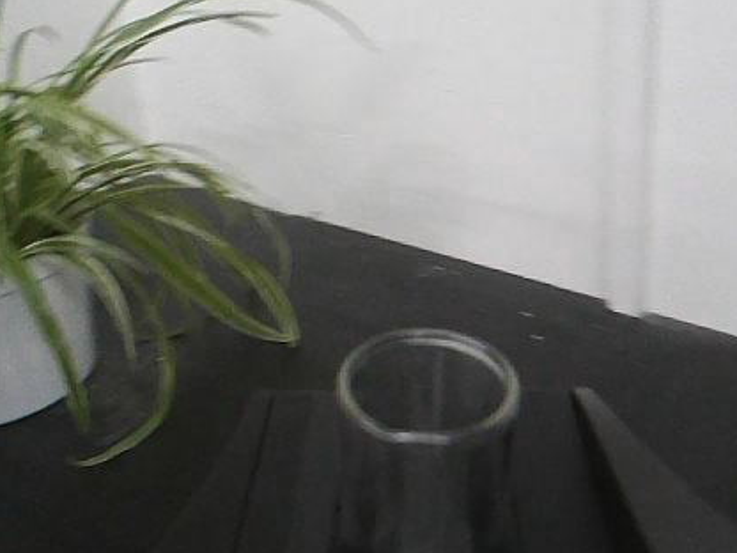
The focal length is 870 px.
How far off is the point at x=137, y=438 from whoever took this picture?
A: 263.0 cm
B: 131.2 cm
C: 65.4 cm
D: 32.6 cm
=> C
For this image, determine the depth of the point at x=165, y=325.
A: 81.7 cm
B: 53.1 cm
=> A
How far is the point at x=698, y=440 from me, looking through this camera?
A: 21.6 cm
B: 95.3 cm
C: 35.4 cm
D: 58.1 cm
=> D
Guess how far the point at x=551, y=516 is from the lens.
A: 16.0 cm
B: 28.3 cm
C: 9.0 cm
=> C
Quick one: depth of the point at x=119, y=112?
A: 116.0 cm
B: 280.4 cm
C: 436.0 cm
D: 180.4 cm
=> A
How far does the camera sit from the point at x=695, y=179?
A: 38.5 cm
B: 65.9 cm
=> B
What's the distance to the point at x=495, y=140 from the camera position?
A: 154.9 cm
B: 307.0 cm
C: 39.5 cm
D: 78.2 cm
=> D
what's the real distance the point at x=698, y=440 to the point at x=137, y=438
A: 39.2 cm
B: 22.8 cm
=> A
